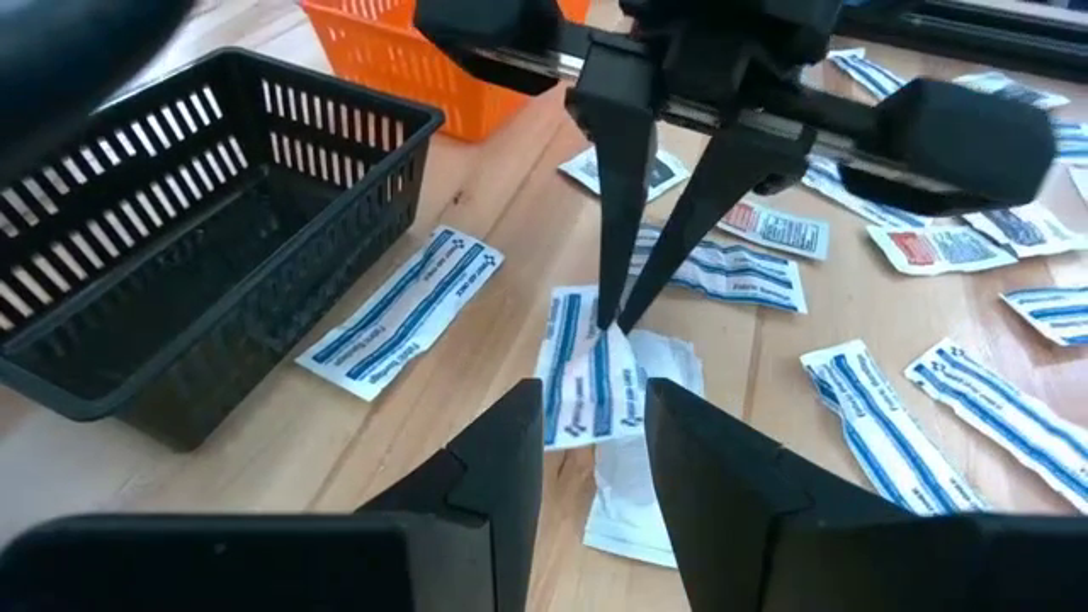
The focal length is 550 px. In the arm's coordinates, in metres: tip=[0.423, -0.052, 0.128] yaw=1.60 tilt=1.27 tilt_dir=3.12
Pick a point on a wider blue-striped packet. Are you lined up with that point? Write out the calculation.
Wider blue-striped packet: at (920, 483)
Where the gripper would land, going straight down: (545, 592)
Gap right in the image ≈ 0.128 m
Gap up in the image ≈ 0.036 m
Image right, in the arm's axes = (cos(yaw), sin(yaw)) = (cos(1.60), sin(1.60)) = (-0.029, 1.000)
Image up, in the arm's axes = (-sin(yaw), cos(yaw)) = (-1.000, -0.029)
Move = gap right * image right + gap up * image up = 0.128 * (-0.029, 1.000) + 0.036 * (-1.000, -0.029) = (-0.040, 0.127) m
New position = tip + move = (0.423, -0.052) + (-0.040, 0.127) = (0.383, 0.075) m
Length of the move = sqrt((-0.040)^2 + 0.127^2) = 0.133 m
Lined up (within 0.02 m)? 0.133 >= 0.02, so no
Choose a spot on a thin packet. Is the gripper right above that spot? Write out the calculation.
Thin packet: at (939, 249)
Where the gripper would land, going straight down: (545, 592)
Gap right in the image ≈ 0.193 m
Gap up in the image ≈ 0.159 m
Image right, in the arm's axes = (cos(yaw), sin(yaw)) = (cos(1.60), sin(1.60)) = (-0.029, 1.000)
Image up, in the arm's axes = (-sin(yaw), cos(yaw)) = (-1.000, -0.029)
Move = gap right * image right + gap up * image up = 0.193 * (-0.029, 1.000) + 0.159 * (-1.000, -0.029) = (-0.165, 0.188) m
New position = tip + move = (0.423, -0.052) + (-0.165, 0.188) = (0.258, 0.136) m
Length of the move = sqrt((-0.165)^2 + 0.188^2) = 0.250 m
Lined up (within 0.02 m)? 0.250 >= 0.02, so no
